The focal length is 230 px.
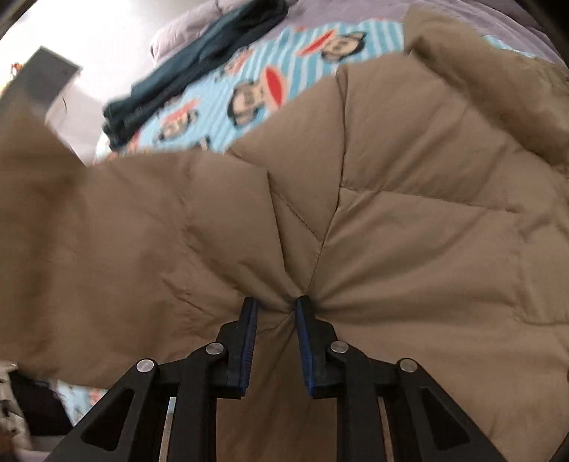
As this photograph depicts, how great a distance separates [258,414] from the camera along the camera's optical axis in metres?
0.101

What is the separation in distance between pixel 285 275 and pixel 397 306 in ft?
0.203

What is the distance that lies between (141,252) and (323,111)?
16.5cm

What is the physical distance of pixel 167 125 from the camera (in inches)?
10.38

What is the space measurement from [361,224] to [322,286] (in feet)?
0.128

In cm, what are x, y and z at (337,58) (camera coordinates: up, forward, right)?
(16.6, 17.1, 5.2)

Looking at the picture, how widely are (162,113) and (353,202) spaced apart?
337 mm

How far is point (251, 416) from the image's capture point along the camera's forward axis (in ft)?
0.333

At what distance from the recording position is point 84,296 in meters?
0.140

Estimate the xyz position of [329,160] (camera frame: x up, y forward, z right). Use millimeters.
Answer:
(41, 128, 26)

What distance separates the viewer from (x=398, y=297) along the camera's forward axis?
99 millimetres

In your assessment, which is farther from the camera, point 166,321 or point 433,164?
point 166,321

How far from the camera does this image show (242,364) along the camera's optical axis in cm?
7.0

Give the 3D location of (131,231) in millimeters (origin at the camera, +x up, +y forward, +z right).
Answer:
(2, 160, -126)

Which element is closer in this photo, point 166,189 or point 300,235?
point 300,235

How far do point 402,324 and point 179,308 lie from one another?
0.138m

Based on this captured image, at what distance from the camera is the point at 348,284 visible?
4.45 inches

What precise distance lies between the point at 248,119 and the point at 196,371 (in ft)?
0.630

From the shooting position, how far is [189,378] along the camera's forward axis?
5.7 centimetres

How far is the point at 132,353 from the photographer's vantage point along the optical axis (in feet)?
0.435

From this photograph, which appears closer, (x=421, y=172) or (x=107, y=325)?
(x=421, y=172)
